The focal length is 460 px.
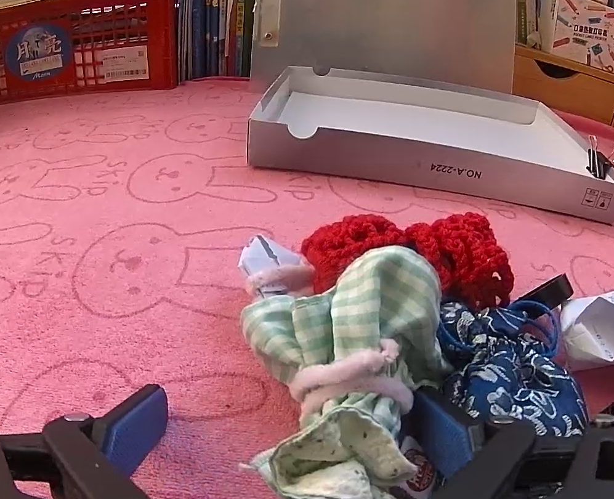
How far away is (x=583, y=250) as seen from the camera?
27.1 cm

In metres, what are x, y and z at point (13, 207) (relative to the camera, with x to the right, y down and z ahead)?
(-0.197, -0.032, 0.266)

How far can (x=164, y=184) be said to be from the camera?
297 mm

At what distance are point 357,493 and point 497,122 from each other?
0.47 metres

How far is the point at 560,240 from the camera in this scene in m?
0.28

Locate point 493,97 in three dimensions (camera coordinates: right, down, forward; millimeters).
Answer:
(212, -175, 475)

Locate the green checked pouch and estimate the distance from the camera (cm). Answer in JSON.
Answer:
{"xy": [345, 366], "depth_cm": 12.5}

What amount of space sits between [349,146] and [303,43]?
0.843ft

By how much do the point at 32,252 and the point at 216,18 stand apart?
1.268 ft

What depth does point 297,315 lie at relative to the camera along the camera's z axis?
140 mm

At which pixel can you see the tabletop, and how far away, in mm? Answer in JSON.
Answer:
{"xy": [44, 243], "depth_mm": 234}

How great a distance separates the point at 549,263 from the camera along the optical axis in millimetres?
251

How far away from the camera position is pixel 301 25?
0.49 m

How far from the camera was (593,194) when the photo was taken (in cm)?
29.6

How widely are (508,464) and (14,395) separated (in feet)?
0.56

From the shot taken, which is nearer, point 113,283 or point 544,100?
point 113,283

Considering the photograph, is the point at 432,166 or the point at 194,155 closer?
the point at 432,166

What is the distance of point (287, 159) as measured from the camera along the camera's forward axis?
0.31 meters

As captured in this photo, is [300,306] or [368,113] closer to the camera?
[300,306]
